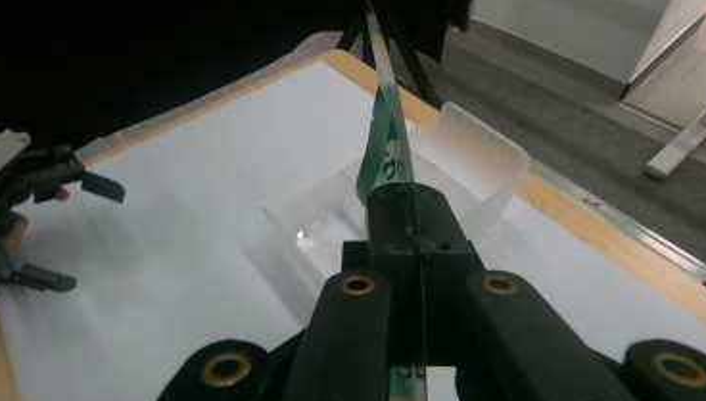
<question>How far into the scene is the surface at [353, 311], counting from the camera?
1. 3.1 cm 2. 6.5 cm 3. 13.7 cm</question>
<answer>2</answer>
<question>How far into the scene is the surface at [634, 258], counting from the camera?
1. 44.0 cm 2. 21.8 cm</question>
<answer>1</answer>
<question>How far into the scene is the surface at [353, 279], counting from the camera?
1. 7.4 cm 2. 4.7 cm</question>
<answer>1</answer>
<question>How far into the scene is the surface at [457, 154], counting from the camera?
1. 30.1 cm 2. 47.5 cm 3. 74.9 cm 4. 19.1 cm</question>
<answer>2</answer>
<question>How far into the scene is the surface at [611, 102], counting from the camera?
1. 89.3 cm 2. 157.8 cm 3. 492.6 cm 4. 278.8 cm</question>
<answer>2</answer>
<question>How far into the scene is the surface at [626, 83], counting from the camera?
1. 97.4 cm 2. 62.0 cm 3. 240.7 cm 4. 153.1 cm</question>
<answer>4</answer>
